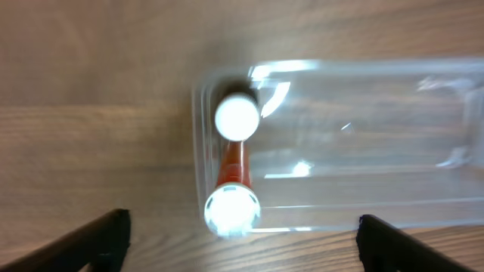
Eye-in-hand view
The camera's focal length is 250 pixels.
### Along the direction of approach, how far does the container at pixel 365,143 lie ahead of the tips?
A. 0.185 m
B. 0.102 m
A

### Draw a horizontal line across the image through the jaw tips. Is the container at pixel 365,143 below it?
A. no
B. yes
A

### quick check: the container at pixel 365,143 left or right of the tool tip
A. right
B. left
A

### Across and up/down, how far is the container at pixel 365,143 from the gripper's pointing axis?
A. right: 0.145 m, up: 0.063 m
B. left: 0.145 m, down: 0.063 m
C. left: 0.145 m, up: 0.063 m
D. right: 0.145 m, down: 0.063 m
D

